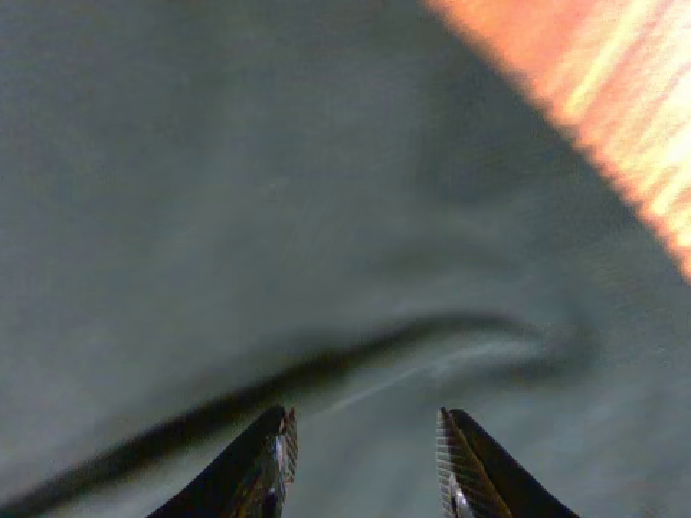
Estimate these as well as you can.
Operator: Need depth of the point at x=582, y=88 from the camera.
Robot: about 4.4 in
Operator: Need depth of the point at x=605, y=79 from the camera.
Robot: about 4.3 in
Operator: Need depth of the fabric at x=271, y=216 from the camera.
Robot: about 5.7 in
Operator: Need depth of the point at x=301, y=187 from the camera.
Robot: about 5.5 in
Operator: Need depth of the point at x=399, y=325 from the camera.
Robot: about 5.8 in
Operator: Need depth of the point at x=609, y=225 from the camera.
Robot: about 4.8 in
